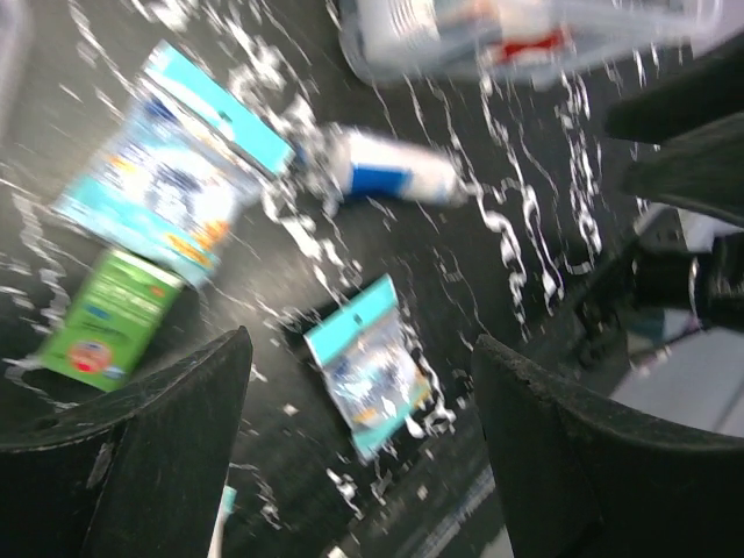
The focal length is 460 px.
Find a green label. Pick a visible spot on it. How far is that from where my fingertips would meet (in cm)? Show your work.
Where the fingertips would meet: pixel (358, 340), depth: about 14.9 cm
Green label: pixel (117, 310), depth: about 20.5 cm
Forward = object depth - fingertip depth = 20.5 - 14.9 = 5.6 cm
Right of the fingertips: about -10.9 cm
Down from the fingertips: about -0.6 cm
Straight-line distance = sqrt(forward^2 + right^2 + down^2) = sqrt(5.6^2 + (-10.9)^2 + (-0.6)^2) = 12.3 cm
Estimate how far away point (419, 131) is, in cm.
31.5
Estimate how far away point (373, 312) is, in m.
0.290
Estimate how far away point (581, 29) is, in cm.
23.6
